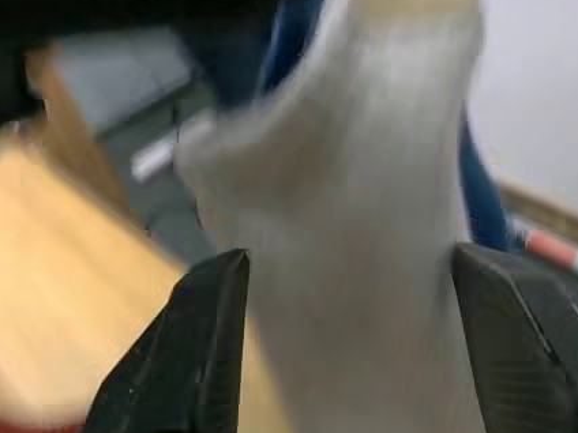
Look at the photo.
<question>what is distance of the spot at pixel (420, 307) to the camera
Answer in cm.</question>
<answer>9.7</answer>
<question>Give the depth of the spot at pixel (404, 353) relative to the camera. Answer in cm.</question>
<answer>10.1</answer>
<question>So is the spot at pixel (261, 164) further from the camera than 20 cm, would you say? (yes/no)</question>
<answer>No</answer>
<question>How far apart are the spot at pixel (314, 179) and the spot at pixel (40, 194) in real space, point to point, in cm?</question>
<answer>39.3</answer>
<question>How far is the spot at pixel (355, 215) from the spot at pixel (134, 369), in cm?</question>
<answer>4.4</answer>
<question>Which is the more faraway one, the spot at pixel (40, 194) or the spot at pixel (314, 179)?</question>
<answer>spot at pixel (40, 194)</answer>
